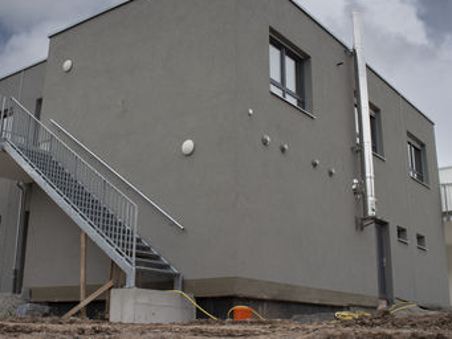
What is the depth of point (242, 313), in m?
8.984
